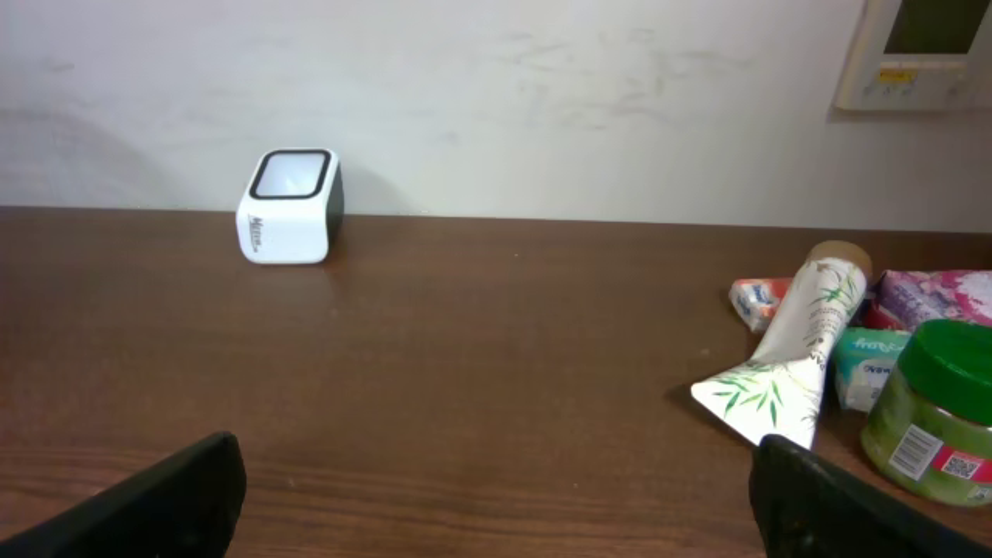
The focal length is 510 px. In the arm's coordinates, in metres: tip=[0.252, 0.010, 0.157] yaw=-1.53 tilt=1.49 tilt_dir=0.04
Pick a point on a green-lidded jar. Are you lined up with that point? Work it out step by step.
Green-lidded jar: pixel (933, 411)
Spot straight below the gripper: below the picture
Offset right in the picture ≈ 0.230 m
Offset up in the picture ≈ 0.130 m
Picture right, in the arm's axes = (cos(yaw), sin(yaw)) = (cos(-1.53), sin(-1.53)) = (0.041, -0.999)
Picture up, in the arm's axes = (-sin(yaw), cos(yaw)) = (0.999, 0.041)
Move = offset right × picture right + offset up × picture up = 0.230 × (0.041, -0.999) + 0.130 × (0.999, 0.041) = (0.139, -0.224) m
Target = tip + move = (0.252, 0.010) + (0.139, -0.224) = (0.391, -0.214) m
Length of the move = √(0.139² + (-0.224)²) = 0.264 m
Lined up (within 0.02 m)? 0.264 ≥ 0.02, so no
